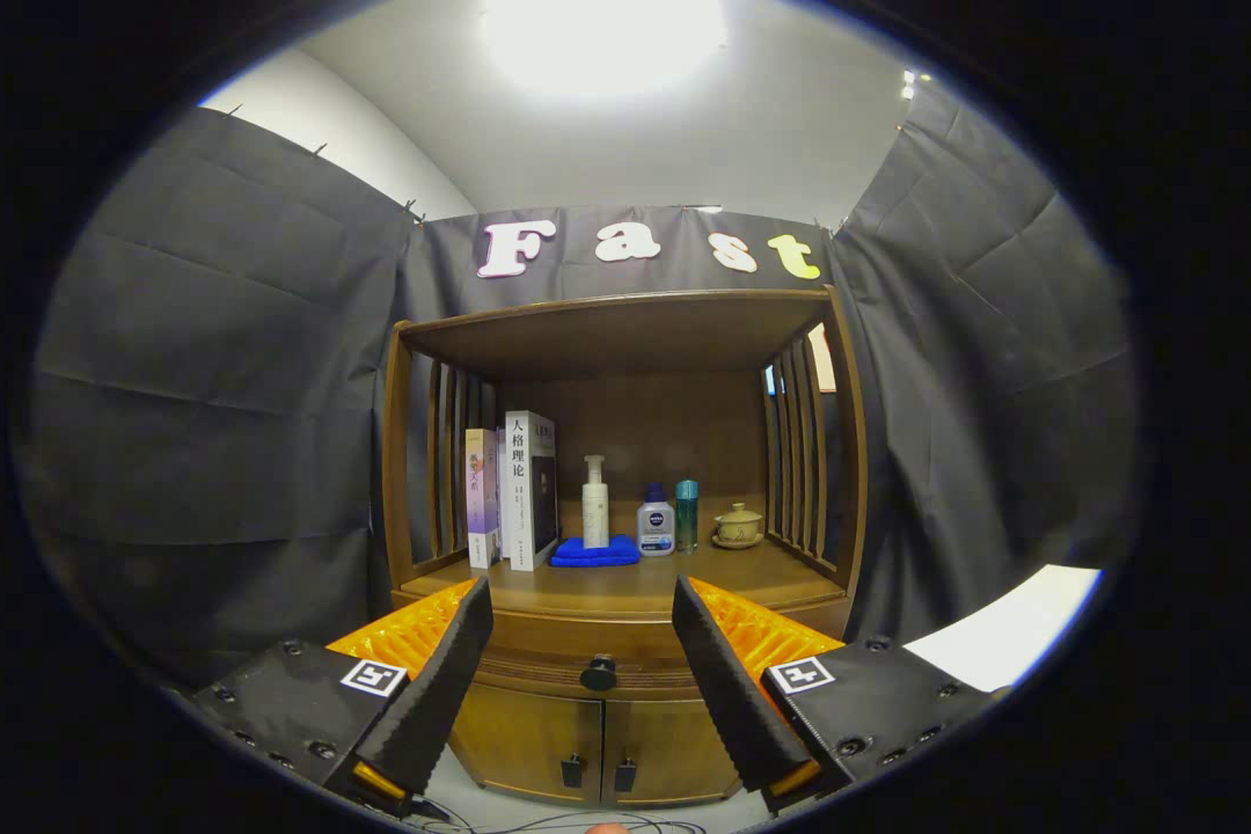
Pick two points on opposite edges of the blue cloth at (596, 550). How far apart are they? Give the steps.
True size ≈ 12.6 cm
Endpoints: (554, 553), (638, 548)
Size in pixels = √((638 - 554)² + (553 - 548)²) = 84 px
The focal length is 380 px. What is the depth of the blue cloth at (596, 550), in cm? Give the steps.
Distance from the camera = focal length · true size / size in pixels = 380 · 12.6 / 84 = 57.0 cm
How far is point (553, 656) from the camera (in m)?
0.349
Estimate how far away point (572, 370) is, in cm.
66.1
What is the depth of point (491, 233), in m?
1.304
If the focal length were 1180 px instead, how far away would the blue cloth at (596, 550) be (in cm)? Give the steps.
Distance from the camera = focal length · true size / size in pixels = 1180 · 12.6 / 84 = 177.0 cm
